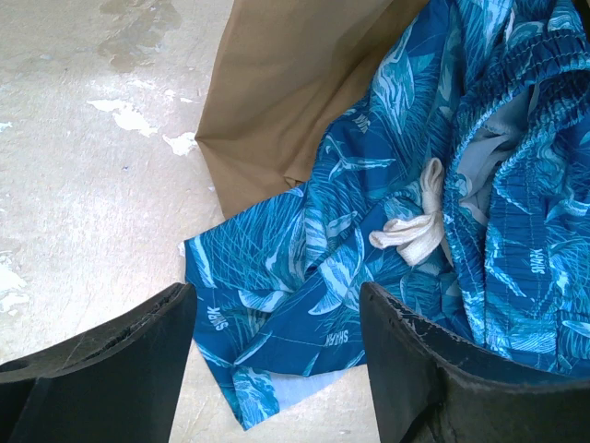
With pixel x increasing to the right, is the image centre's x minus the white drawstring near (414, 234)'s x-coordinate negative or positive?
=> negative
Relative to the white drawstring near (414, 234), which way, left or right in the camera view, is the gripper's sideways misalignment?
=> left
